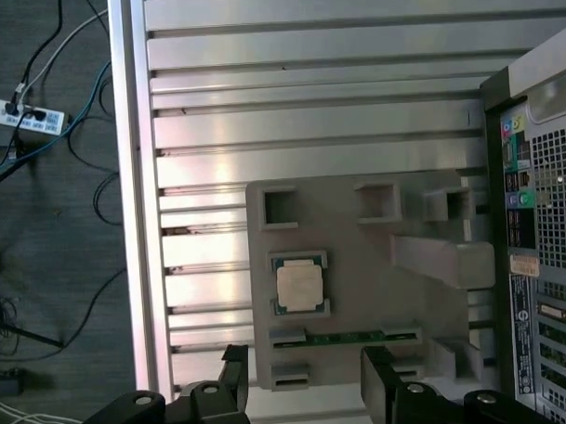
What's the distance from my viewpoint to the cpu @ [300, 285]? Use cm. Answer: 34.8 cm
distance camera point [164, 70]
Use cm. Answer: 37.0 cm
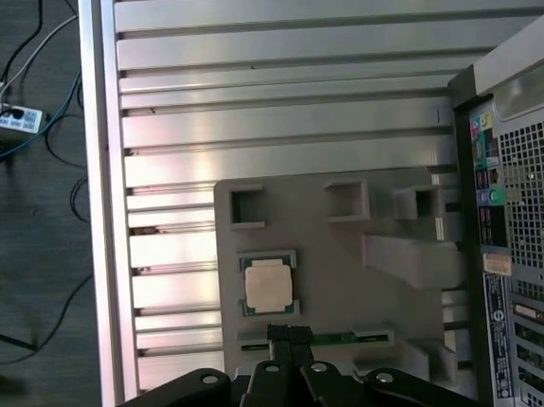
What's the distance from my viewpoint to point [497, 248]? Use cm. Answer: 34.0 cm
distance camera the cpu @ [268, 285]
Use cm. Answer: 35.0 cm
